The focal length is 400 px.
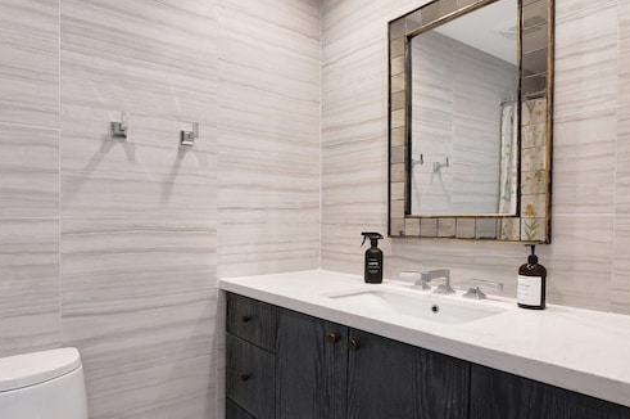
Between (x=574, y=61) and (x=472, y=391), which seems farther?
(x=574, y=61)

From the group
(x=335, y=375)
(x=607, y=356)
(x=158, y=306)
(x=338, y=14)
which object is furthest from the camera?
(x=338, y=14)

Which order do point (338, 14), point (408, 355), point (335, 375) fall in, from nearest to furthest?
1. point (408, 355)
2. point (335, 375)
3. point (338, 14)

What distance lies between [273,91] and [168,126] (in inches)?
23.0

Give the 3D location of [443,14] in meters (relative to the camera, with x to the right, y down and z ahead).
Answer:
(0.50, -0.76, 1.61)

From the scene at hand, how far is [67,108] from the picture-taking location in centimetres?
135

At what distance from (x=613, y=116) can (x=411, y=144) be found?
677 mm

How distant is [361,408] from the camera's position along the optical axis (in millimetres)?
1153

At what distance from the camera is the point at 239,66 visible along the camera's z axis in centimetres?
182

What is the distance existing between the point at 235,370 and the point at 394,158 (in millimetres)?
1152

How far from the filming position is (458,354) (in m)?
0.92

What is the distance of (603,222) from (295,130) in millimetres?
1308

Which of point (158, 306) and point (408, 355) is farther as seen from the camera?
point (158, 306)

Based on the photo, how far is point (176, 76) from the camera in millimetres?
1619

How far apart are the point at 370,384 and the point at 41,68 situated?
4.87 ft

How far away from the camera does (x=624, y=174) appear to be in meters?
1.20

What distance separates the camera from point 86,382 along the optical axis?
139 centimetres

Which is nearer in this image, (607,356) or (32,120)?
(607,356)

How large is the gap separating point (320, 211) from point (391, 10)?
100cm

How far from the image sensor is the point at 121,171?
147 cm

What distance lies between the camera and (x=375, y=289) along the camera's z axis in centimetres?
164

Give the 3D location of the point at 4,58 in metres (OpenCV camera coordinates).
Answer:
(-1.03, -0.50, 1.23)

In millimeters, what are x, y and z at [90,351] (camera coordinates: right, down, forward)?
(-835, 527, 1401)
